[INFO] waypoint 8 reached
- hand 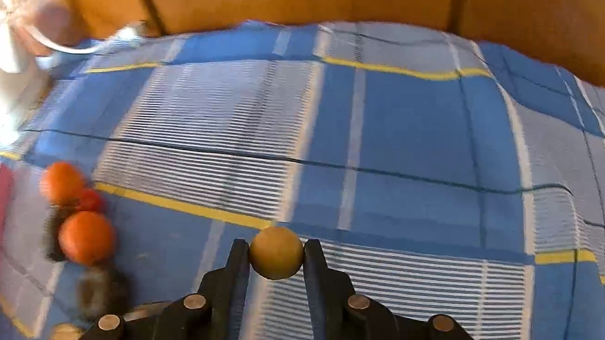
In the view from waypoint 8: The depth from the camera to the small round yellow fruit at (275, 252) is 0.105 m.
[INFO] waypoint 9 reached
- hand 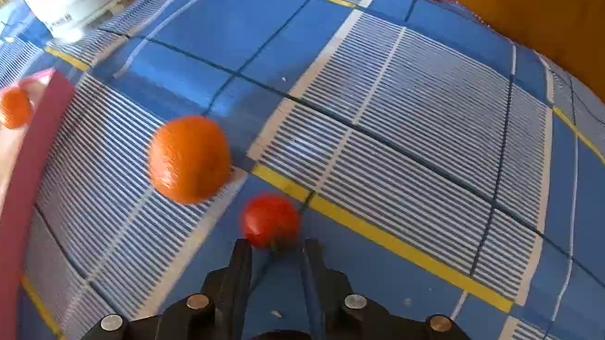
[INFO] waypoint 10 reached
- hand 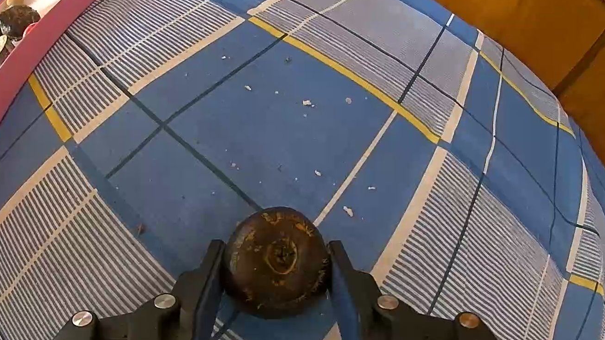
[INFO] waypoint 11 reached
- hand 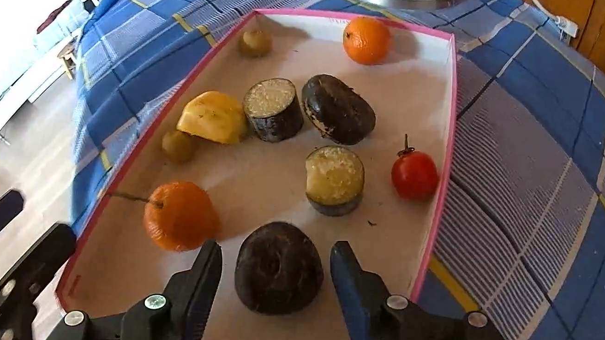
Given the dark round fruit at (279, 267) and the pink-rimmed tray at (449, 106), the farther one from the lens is the pink-rimmed tray.
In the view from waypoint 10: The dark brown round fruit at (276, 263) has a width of 0.040 m.
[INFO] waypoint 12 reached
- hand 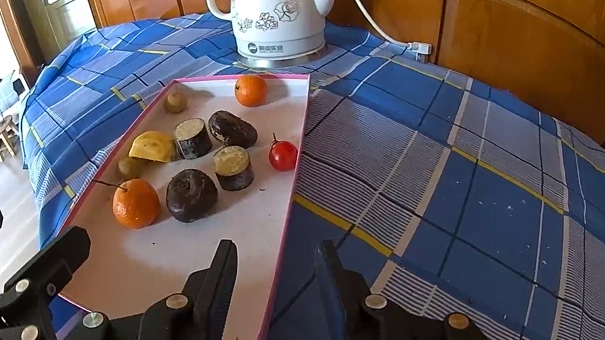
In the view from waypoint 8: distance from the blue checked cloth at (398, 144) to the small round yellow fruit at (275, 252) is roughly 0.126 m
